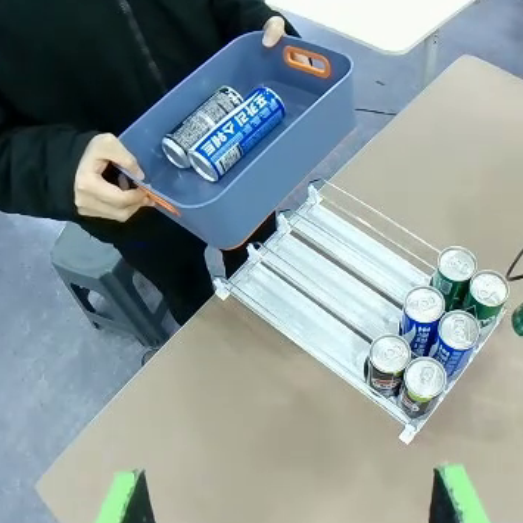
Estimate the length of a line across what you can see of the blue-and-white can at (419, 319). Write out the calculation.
Real span ≈ 4.4 cm
Edges: (403, 314), (437, 325)
Span in pixels = √((437 − 403)² + (325 − 314)²) = 36 px
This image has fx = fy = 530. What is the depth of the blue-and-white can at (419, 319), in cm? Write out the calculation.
Depth = focal length × real span / span in pixels = 530 × 4.4 / 36 = 64.8 cm
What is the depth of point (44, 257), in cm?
203.1
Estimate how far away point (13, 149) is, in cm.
59.2
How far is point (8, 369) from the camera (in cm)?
182.3
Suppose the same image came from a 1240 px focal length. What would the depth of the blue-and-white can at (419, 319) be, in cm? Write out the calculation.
Depth = focal length × real span / span in pixels = 1240 × 4.4 / 36 = 151.6 cm
